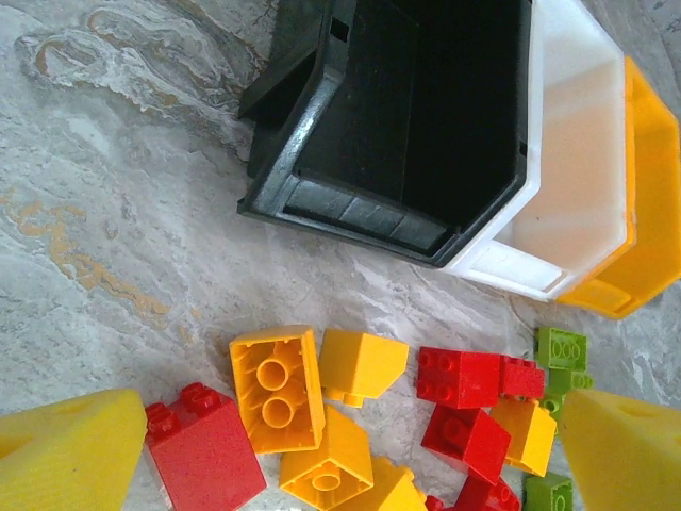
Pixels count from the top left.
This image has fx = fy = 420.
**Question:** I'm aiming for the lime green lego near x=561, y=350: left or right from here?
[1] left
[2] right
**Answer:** 2

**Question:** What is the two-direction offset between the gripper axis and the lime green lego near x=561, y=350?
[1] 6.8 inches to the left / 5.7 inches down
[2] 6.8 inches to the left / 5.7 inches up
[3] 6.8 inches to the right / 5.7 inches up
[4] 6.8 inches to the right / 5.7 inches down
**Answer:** 4

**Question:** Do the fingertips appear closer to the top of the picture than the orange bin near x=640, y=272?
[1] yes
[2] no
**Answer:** 2

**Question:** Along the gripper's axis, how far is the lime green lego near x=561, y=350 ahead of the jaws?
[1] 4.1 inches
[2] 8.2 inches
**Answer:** 2

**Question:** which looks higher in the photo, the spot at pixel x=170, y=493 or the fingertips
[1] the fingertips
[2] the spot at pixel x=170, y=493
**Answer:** 1

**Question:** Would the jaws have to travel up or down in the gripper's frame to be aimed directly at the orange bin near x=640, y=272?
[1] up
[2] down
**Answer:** 2

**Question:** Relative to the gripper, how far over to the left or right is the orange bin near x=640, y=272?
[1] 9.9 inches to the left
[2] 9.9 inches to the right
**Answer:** 2

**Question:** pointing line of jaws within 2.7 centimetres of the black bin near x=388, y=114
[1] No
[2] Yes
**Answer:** 1

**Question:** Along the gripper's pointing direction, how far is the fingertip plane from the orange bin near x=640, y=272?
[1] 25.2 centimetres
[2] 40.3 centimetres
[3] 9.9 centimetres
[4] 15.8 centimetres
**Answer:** 1

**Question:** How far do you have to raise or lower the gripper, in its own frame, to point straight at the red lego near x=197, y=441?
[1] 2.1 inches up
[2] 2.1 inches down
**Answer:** 2

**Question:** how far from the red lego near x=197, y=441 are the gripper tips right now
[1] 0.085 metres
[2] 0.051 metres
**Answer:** 1

